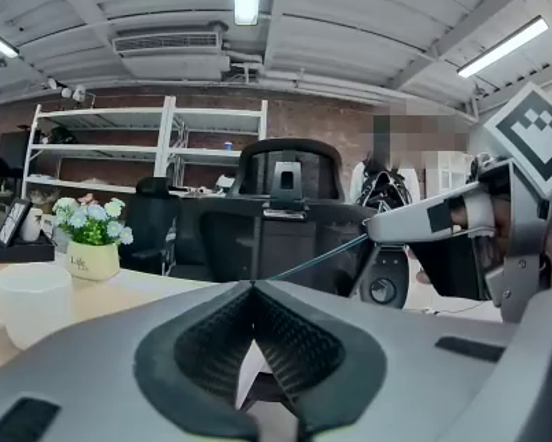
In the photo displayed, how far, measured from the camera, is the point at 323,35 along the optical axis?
1.733 meters

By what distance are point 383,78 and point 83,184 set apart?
4171 millimetres

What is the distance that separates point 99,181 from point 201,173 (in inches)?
49.49

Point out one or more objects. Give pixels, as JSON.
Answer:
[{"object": "cup", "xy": [30, 302]}]

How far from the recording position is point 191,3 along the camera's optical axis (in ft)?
3.971

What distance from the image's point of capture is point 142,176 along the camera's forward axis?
2.233 metres

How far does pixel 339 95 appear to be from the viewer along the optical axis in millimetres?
2413

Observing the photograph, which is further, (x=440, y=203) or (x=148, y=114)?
(x=148, y=114)

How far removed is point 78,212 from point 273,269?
486 millimetres

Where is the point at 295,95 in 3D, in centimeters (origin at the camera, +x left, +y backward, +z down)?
(-31.0, -250.0, -169.3)

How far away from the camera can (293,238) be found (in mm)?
523

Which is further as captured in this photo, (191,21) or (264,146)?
(191,21)

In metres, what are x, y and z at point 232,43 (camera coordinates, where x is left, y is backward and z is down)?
(0.469, -1.865, -2.097)

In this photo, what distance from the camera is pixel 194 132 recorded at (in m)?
2.289

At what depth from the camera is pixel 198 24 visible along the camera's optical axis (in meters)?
1.497

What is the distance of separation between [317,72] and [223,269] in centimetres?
300.9

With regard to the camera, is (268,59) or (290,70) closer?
(268,59)

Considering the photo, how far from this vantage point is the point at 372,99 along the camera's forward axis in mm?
2479
